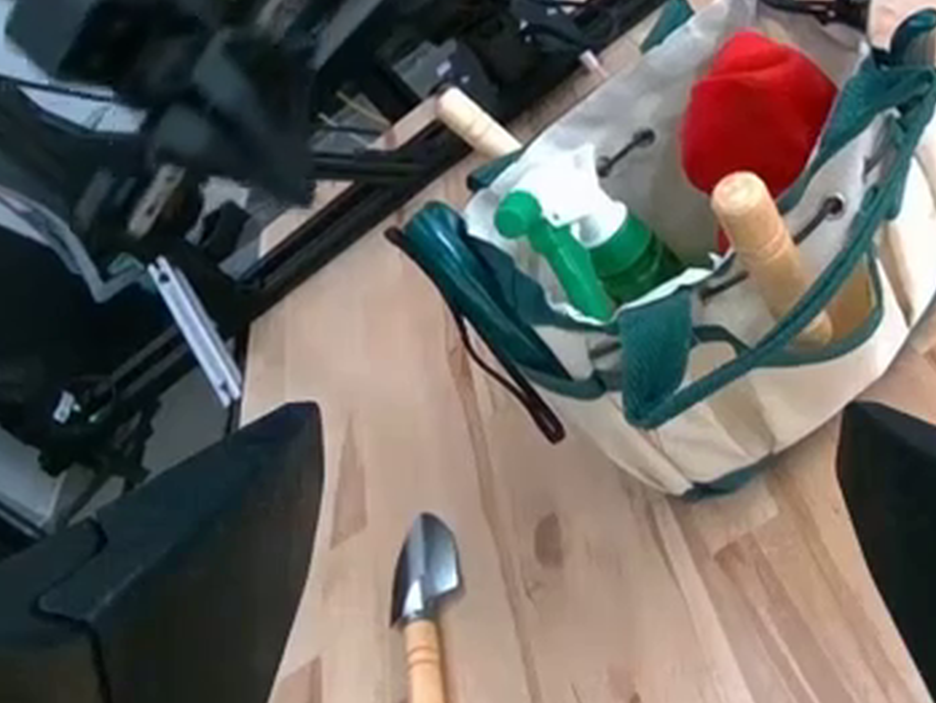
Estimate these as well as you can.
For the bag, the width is 214 millimeters.
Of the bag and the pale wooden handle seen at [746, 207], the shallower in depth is the pale wooden handle.
